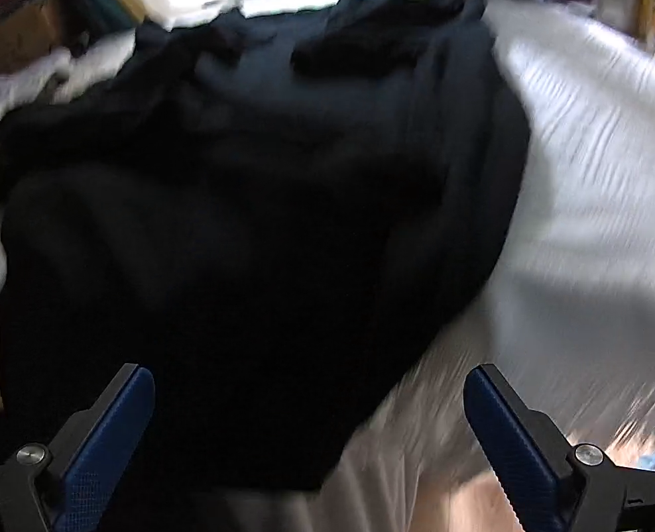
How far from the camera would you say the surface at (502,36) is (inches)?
11.8 inches
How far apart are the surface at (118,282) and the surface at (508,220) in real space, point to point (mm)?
156 millimeters
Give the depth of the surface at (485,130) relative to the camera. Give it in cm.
17.0 centimeters
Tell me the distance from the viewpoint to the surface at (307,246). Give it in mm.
146 millimeters
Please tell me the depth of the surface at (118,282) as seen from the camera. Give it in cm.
15.6 centimeters
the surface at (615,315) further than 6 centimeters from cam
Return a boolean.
true
